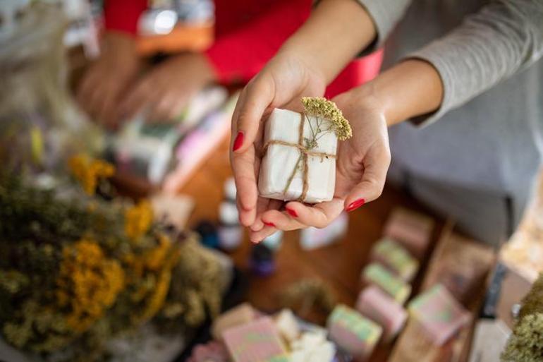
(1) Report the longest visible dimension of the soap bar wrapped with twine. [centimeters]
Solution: 8.3
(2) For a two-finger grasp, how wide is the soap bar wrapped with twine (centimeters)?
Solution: 5.8
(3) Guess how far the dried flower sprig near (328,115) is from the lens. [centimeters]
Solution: 46.8
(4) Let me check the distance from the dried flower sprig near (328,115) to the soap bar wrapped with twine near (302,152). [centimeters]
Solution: 4.0
